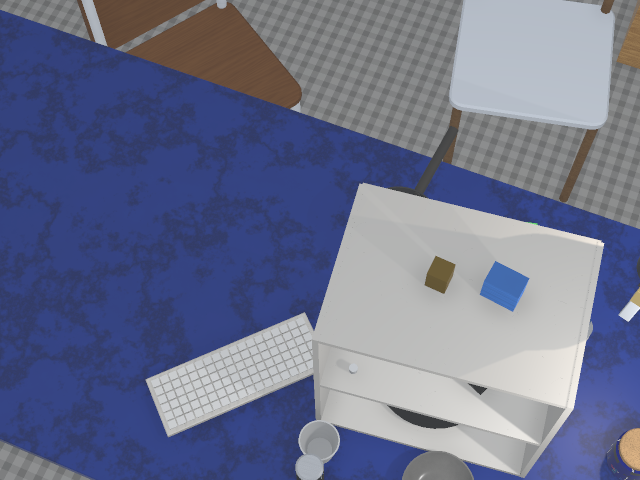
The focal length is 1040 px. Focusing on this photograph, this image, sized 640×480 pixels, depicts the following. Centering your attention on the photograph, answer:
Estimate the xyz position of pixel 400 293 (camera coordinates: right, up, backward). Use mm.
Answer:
(133, -88, -1721)

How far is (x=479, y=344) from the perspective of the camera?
1.68 meters

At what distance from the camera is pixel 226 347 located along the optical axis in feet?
7.09

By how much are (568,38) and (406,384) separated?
1.48m

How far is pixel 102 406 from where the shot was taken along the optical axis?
212.4 centimetres

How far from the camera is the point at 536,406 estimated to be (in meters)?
1.87

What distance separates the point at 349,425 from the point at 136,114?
89.3 centimetres

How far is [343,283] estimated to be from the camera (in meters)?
1.73

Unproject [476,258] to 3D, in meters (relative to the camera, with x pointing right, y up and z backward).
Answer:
(0.263, -0.031, -1.747)

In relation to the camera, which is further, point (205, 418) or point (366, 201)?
point (205, 418)

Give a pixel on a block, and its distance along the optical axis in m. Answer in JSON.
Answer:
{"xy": [439, 274], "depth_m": 1.682}

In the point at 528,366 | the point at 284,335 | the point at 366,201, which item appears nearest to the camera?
the point at 528,366

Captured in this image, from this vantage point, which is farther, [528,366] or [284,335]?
[284,335]

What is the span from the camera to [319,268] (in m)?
2.25

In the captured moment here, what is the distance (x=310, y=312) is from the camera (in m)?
2.21

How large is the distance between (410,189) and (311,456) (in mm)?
624

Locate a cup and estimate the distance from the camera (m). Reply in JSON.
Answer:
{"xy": [319, 439], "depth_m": 2.085}

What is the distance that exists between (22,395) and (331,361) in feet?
2.22

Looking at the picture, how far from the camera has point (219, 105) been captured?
2.44 metres
